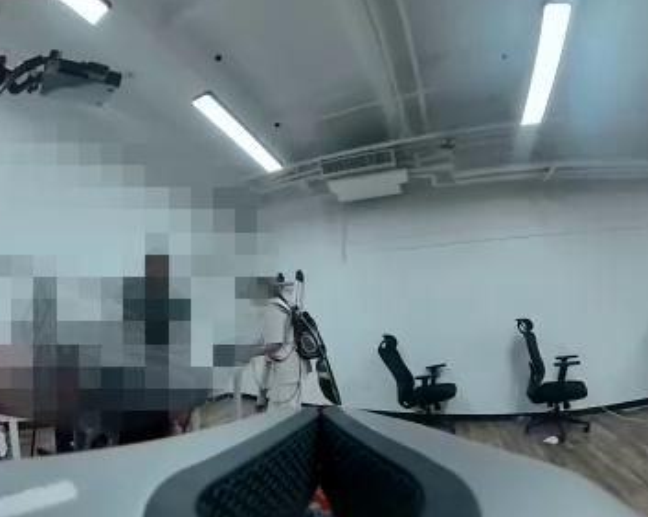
foreground pick, the point at (x=336, y=76) vs the point at (x=268, y=184) = the point at (x=336, y=76)
the point at (x=491, y=369) observed depth = 2.78 meters
the point at (x=458, y=125) range from camera = 3.21 meters
depth of the point at (x=362, y=131) = 3.31 meters
depth of the point at (x=250, y=55) = 2.25 meters
the point at (x=450, y=217) range from camera = 3.43 meters
